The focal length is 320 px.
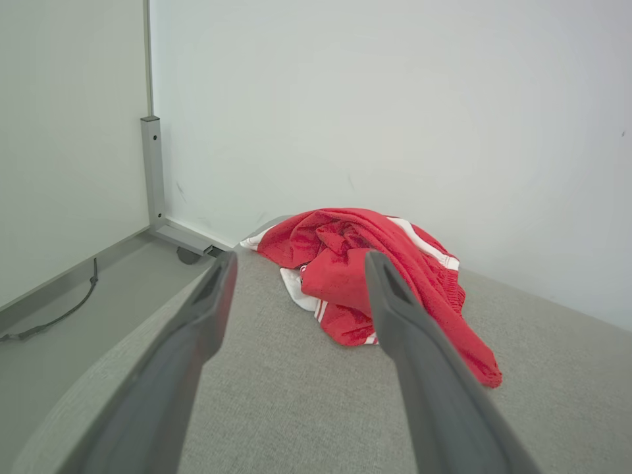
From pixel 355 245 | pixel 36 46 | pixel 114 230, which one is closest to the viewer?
pixel 355 245

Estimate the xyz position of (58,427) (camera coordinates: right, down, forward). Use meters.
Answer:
(-0.192, 0.143, 0.224)

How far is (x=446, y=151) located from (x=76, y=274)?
0.887 meters

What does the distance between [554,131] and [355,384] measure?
501 millimetres

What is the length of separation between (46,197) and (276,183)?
1.470 ft

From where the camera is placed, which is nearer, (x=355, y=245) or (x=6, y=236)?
(x=355, y=245)

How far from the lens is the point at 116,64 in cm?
57.8

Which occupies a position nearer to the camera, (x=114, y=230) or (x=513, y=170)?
(x=513, y=170)

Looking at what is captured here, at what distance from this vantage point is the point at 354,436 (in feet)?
0.832

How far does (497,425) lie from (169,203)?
3.041 ft

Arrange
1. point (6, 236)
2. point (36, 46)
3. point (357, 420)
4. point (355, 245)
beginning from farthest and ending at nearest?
point (6, 236), point (36, 46), point (355, 245), point (357, 420)

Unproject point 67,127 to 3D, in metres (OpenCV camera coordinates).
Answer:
(-0.453, -0.200, 0.543)

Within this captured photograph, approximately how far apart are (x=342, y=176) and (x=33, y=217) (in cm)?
59.4

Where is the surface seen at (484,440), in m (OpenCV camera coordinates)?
(0.030, 0.037, 0.060)

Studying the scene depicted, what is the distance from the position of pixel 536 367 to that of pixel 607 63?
1.449 ft

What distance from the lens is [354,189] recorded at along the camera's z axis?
66.8cm

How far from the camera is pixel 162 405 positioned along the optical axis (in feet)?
0.197

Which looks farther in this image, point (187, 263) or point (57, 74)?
point (187, 263)

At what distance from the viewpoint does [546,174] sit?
0.543m

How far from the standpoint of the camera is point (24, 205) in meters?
0.530

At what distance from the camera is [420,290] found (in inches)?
11.63

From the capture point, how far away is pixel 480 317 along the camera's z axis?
1.277 ft

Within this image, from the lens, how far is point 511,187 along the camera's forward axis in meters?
0.567
